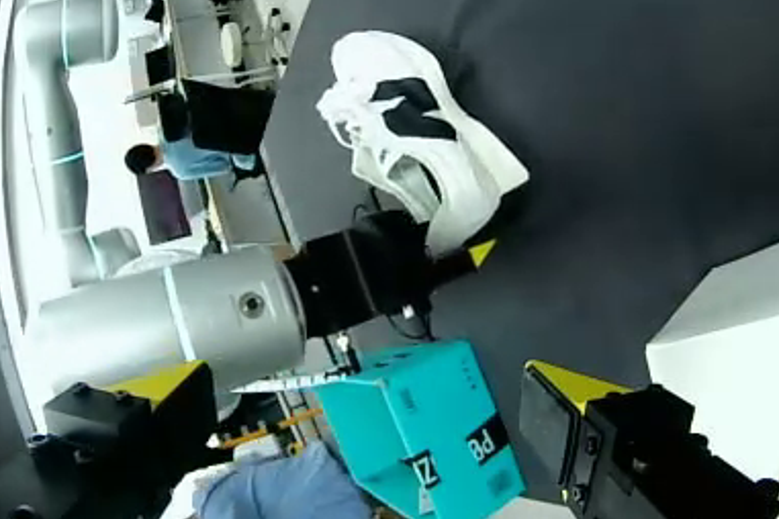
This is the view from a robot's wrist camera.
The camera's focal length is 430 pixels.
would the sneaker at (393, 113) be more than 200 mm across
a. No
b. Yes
a

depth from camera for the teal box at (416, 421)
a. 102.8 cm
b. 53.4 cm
b

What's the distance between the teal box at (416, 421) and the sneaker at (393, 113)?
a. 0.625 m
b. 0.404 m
b

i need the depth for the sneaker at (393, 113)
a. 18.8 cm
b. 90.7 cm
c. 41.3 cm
c

